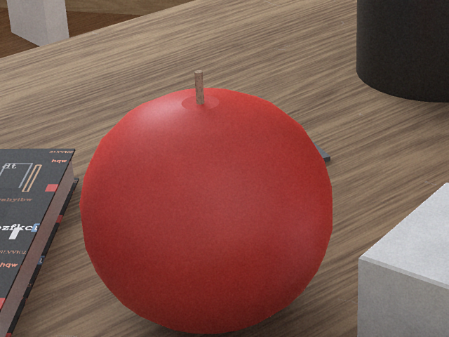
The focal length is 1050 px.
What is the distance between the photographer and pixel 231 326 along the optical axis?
12.55 inches

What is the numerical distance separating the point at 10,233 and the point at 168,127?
0.307 ft

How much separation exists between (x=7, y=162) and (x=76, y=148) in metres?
0.048

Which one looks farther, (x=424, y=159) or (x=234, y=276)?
(x=424, y=159)

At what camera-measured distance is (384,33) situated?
0.490 m

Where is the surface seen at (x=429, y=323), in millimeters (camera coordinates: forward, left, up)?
(280, -55, -41)

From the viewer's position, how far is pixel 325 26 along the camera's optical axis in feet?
1.933

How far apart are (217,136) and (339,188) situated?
127 millimetres

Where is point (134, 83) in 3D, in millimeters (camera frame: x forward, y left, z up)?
(529, 45, 43)

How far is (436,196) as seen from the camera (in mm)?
314

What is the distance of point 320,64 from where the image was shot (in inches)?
21.24

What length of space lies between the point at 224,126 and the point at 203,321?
59mm

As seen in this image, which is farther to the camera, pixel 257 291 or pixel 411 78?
pixel 411 78

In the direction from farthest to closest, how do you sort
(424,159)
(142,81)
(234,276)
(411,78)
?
(142,81) → (411,78) → (424,159) → (234,276)

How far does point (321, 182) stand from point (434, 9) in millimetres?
181

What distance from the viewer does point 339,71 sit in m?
0.530

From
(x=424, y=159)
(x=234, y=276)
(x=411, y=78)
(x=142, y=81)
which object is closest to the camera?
(x=234, y=276)

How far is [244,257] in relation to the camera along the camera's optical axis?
300 millimetres

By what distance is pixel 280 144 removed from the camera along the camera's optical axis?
1.019 ft

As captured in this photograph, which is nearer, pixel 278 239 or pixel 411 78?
pixel 278 239

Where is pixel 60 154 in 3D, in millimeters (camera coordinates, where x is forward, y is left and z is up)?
(427, 67, 6)

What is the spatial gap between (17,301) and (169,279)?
7.6cm

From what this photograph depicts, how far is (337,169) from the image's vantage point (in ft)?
1.430
